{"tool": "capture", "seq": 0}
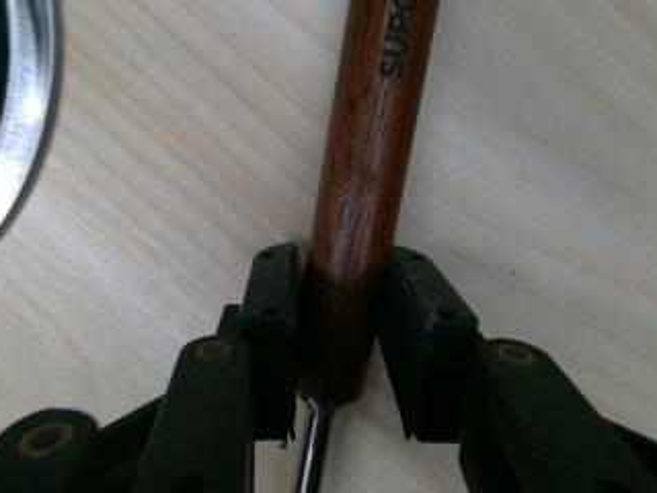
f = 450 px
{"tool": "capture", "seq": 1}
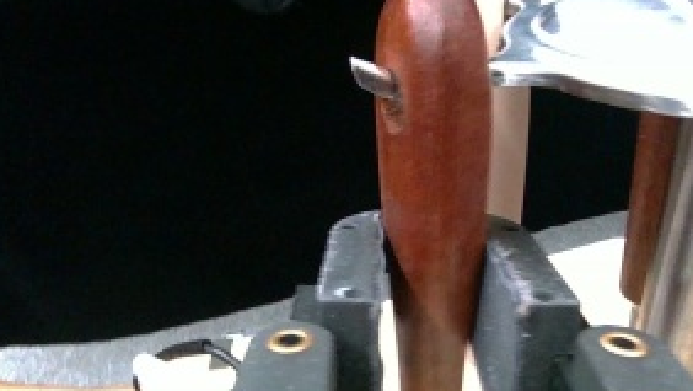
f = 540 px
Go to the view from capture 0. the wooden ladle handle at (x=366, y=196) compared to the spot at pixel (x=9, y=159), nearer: wooden ladle handle at (x=366, y=196)
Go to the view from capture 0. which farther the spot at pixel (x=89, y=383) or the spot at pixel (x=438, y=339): spot at pixel (x=89, y=383)
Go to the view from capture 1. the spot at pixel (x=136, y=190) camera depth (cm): 118.3
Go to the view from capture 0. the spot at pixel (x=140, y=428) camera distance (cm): 6.2
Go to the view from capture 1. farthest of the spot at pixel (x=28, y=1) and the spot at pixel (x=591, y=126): spot at pixel (x=591, y=126)
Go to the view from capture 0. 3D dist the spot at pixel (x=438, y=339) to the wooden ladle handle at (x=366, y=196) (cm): 2.7
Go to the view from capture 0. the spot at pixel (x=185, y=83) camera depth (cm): 10.3
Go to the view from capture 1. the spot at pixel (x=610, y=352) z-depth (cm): 6.3
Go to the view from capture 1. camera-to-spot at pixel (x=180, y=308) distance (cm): 138.0
